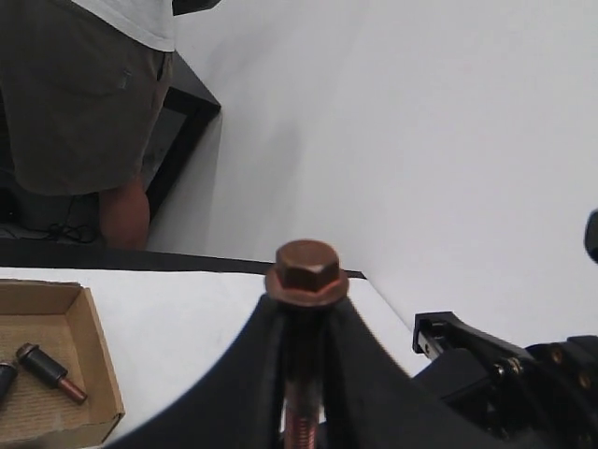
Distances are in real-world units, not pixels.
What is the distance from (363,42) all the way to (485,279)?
0.526 meters

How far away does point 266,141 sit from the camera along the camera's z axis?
117.0 cm

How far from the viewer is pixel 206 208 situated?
1347 millimetres

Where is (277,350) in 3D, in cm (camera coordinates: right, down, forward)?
(-0.4, 2.8, 9.0)

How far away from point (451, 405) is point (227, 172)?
3.832 ft

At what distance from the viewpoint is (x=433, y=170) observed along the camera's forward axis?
2.777ft

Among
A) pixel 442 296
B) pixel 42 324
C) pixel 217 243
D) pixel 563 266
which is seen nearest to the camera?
pixel 42 324

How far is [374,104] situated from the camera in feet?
3.074

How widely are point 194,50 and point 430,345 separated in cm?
138.5

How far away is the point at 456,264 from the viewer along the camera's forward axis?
814 mm

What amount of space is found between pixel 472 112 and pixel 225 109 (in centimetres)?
72.5

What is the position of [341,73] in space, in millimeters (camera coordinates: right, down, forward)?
(90, -283, 1000)

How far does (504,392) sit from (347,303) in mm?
86

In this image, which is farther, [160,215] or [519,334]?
[160,215]

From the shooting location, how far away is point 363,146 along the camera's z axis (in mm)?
956

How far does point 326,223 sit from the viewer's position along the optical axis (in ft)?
3.371

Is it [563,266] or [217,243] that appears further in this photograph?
[217,243]

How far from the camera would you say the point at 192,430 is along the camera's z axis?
0.062 m

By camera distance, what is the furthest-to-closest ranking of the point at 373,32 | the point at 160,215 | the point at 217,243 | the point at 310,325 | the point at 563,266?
the point at 160,215 → the point at 217,243 → the point at 373,32 → the point at 563,266 → the point at 310,325

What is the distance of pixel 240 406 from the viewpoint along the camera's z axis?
0.226ft

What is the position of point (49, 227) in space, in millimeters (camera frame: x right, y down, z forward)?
(-806, 75, 1496)

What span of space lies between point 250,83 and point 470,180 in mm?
663

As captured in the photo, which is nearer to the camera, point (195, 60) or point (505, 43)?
point (505, 43)
